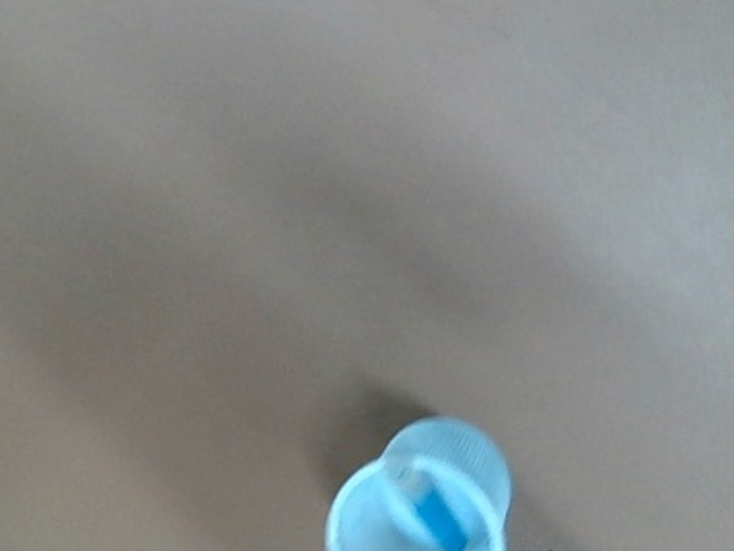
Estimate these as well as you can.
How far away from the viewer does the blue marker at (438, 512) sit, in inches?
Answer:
The z-distance from the camera to the blue marker at (438, 512) is 18.8 in.
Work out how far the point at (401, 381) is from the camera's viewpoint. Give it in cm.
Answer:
Seen from the camera, the point at (401, 381) lies at a depth of 49.3 cm.
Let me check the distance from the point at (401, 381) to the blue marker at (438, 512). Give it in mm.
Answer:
As the crow flies, the point at (401, 381) to the blue marker at (438, 512) is 81 mm.
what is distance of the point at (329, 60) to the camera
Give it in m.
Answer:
The camera sees the point at (329, 60) at a depth of 0.491 m.
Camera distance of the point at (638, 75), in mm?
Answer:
Measured from the camera, the point at (638, 75) is 443 mm away.
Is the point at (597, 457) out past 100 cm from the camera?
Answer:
no
